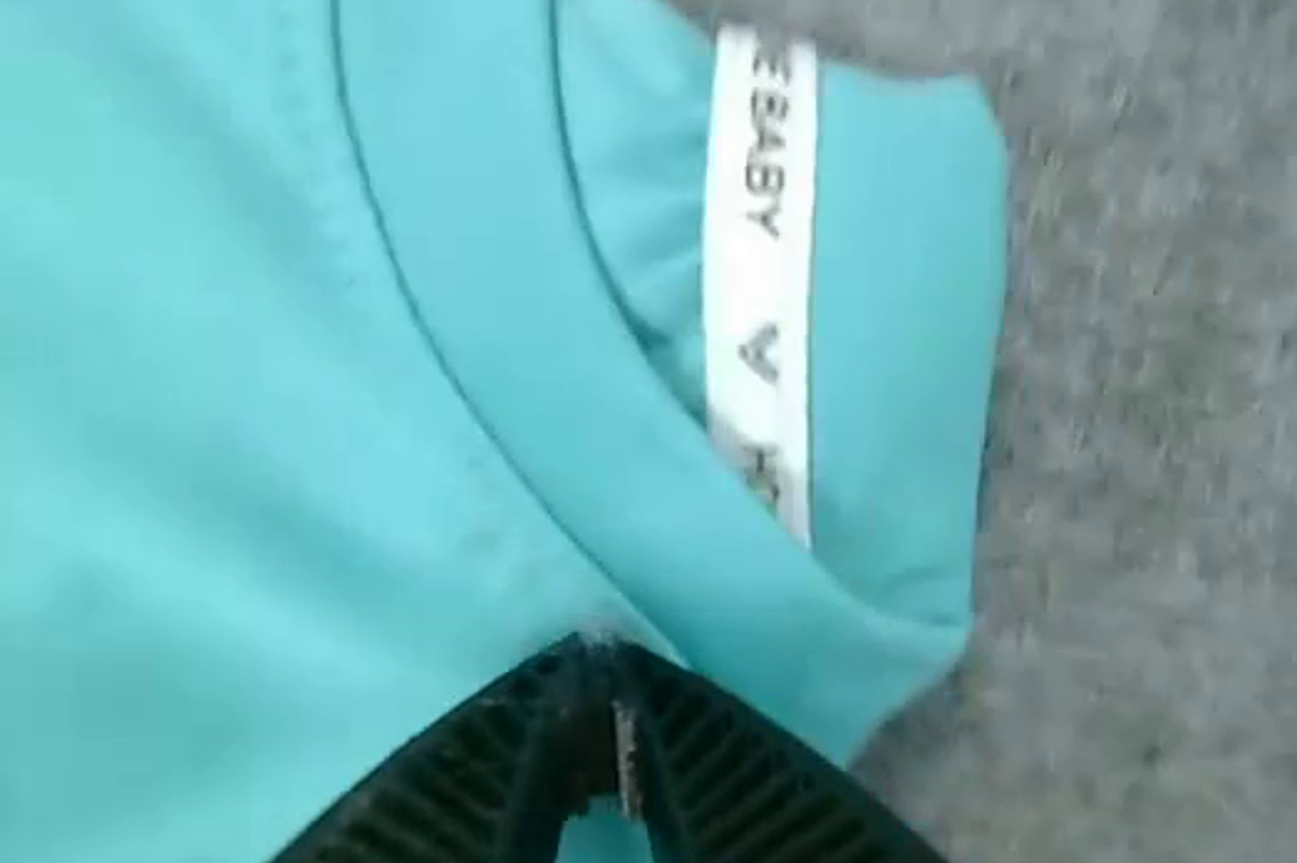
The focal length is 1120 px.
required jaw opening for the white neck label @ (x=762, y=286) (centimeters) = 1.3
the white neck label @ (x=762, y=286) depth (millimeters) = 137
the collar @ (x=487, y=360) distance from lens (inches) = 5.3
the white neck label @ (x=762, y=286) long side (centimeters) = 5.3
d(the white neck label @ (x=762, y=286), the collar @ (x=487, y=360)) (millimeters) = 34
